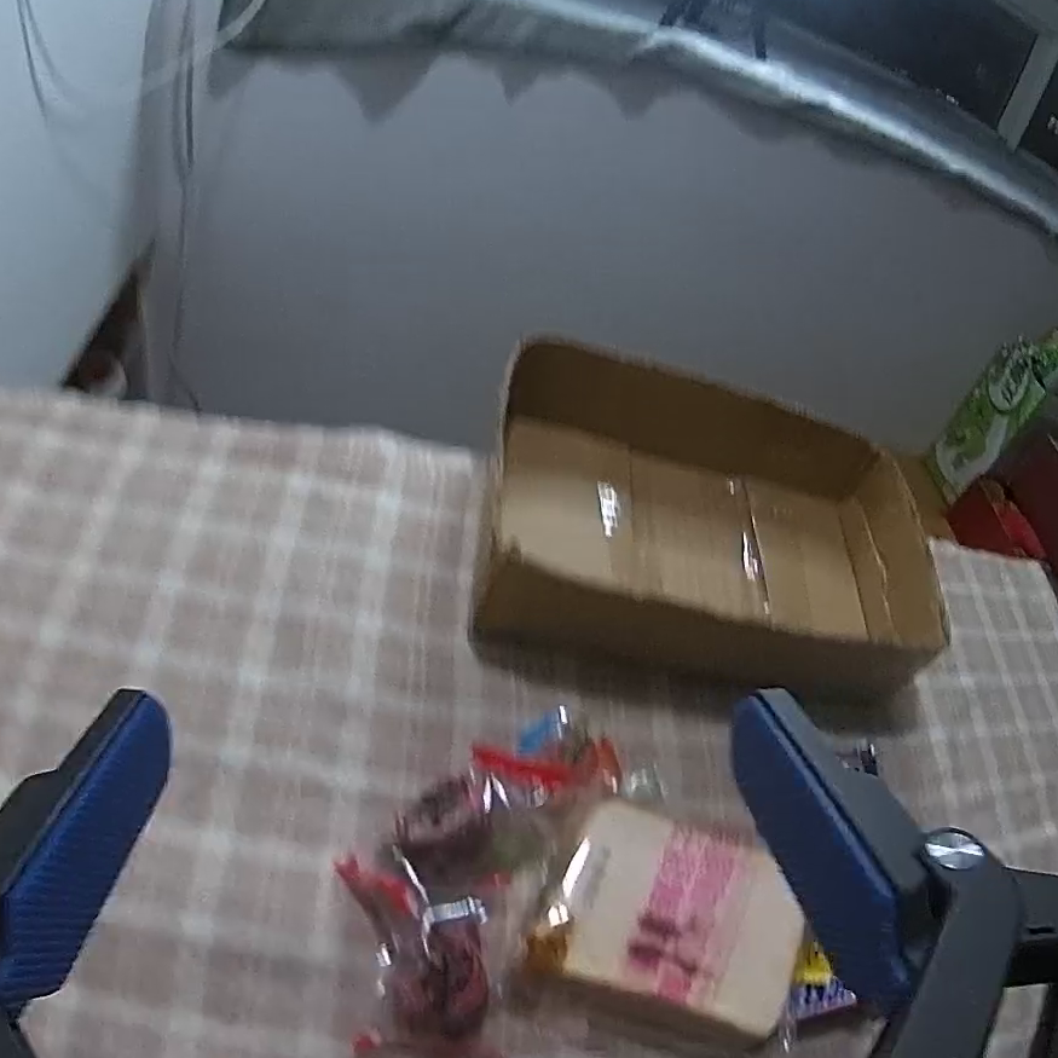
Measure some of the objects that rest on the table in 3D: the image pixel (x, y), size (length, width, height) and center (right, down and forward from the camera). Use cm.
red plastic snack packet: [447, 834], [4.2, 3.6, 3.4], [-2.9, 12.1, 27.2] cm
open cardboard box: [637, 512], [27.0, 18.2, 6.4], [11.0, -0.1, 40.9] cm

